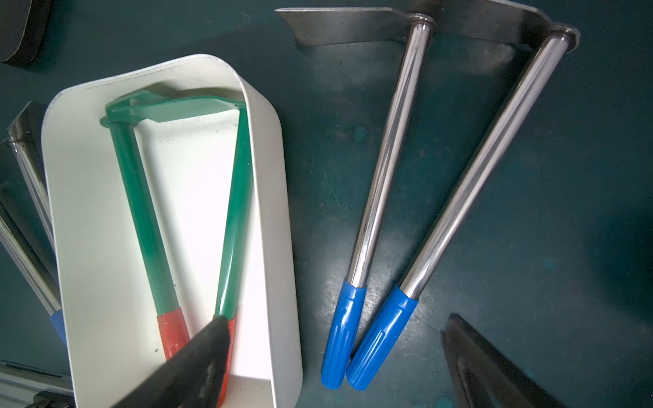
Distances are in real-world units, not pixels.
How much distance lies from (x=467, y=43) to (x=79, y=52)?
1.694 feet

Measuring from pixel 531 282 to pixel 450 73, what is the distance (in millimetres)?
200

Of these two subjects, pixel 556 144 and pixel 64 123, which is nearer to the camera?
pixel 556 144

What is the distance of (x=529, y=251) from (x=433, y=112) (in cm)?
15.1

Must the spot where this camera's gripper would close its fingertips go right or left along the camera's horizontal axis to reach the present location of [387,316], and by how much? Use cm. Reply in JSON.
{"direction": "right", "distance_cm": 5.7}

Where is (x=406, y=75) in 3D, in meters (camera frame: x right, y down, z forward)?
(0.070, -0.106, 0.208)

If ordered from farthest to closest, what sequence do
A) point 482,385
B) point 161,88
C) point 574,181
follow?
1. point 161,88
2. point 574,181
3. point 482,385

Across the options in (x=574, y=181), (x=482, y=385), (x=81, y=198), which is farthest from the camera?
(x=81, y=198)

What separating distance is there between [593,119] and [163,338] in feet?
1.597

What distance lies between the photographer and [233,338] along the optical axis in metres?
0.288

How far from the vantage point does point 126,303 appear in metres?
0.306

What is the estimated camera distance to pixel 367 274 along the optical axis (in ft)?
0.779

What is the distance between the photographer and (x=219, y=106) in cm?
25.3

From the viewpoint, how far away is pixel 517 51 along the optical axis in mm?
207

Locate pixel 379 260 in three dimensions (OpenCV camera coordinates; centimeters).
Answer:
(5.4, 6.0, 24.8)

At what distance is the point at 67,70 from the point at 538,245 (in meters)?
0.643

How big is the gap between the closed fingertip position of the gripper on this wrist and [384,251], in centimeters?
16.1

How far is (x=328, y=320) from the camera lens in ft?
0.873

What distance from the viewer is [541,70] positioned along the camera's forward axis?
7.21 inches

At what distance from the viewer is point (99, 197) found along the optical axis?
0.919 feet

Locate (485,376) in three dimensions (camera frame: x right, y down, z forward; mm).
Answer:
(48, 51, 71)

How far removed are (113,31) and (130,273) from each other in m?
0.315

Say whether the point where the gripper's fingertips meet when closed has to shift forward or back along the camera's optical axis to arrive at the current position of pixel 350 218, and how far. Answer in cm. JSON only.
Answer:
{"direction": "forward", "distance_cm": 15.7}

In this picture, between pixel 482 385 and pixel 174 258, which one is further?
pixel 174 258

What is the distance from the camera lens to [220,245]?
0.950 ft

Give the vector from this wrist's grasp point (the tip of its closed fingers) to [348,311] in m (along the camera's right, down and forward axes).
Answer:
(0.018, 0.056, 0.142)

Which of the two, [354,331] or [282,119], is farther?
[282,119]
